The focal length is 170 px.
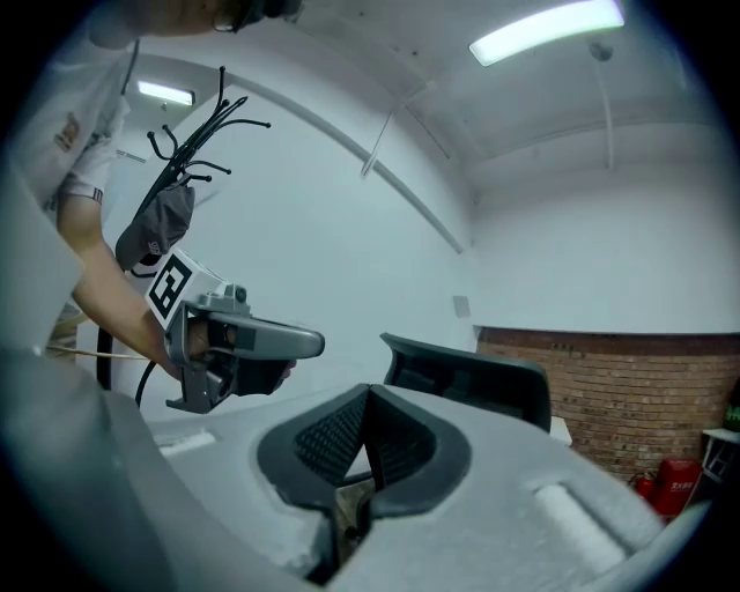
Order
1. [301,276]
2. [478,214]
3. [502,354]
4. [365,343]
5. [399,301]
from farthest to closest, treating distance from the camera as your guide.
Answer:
1. [478,214]
2. [502,354]
3. [399,301]
4. [365,343]
5. [301,276]

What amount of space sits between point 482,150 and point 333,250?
6.989ft

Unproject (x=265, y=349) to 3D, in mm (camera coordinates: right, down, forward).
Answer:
(-86, 43, 124)

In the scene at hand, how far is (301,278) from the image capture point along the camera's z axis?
84.0 centimetres

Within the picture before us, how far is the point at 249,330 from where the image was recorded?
0.12 meters

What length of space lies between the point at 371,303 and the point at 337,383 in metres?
0.52

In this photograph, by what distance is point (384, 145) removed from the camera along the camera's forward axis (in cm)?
110.5

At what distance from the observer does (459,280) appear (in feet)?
5.79

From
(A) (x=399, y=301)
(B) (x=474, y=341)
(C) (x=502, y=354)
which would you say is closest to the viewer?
(A) (x=399, y=301)

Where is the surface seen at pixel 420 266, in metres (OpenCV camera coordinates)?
(0.392, -0.244, 1.388)

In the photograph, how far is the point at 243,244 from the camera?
2.227 feet

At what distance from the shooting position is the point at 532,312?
125.7cm

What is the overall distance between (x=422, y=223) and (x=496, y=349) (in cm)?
142.5

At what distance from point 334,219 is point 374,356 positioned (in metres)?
0.88

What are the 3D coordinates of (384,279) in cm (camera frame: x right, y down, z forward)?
(8.1, -11.4, 115.9)

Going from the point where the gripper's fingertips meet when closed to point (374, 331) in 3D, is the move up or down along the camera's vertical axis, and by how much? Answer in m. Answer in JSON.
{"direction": "down", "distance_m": 0.171}

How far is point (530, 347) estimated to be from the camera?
1.25 meters

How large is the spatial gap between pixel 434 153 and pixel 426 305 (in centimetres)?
162.9

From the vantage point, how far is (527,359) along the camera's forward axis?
1.23 metres

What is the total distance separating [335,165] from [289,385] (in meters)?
1.29

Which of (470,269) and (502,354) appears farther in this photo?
(470,269)

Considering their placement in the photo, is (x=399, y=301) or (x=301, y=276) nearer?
(x=301, y=276)

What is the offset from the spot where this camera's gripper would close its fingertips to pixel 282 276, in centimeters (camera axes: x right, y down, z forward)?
(-42.7, -14.7, 68.1)

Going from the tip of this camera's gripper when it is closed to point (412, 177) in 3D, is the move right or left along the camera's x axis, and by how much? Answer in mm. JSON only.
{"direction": "right", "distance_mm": 340}

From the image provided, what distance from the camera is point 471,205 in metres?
1.98

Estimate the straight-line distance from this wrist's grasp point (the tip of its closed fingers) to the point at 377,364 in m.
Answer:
1.09

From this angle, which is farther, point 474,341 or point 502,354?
point 474,341
